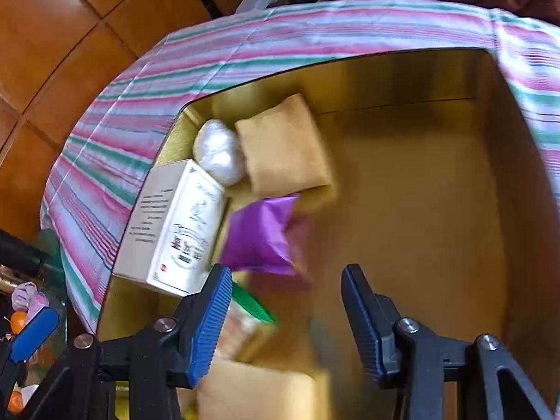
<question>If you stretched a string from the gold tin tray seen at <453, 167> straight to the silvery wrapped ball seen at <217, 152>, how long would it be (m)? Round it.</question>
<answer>0.18</answer>
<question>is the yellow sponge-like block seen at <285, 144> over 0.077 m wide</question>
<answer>no</answer>
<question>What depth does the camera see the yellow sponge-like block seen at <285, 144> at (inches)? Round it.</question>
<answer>8</answer>
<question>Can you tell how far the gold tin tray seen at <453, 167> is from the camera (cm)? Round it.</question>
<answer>17</answer>
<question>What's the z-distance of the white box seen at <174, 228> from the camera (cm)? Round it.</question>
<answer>18</answer>
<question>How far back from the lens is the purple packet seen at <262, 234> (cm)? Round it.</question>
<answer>17</answer>
